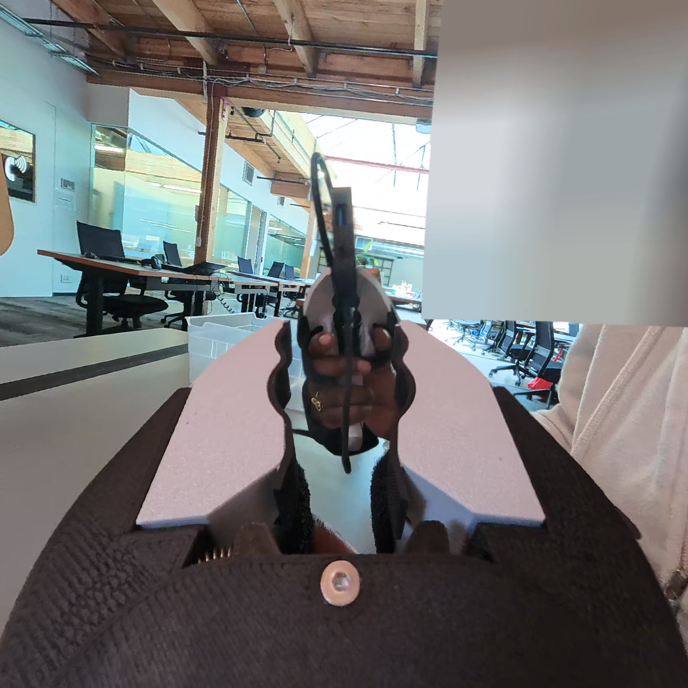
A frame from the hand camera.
Q1. Depth estimate for the surface at x=345, y=3, please. (Unit: centimetres) Leave out the unit.
A1. 330.3

Q2. Camera-to-surface at x=56, y=471 range? (Unit: centimetres) Leave out the unit.
A2. 27.4

Q3. Which one is less deep in the scene, the surface at x=294, y=367 or the surface at x=93, y=37?
A3. surface at x=294, y=367

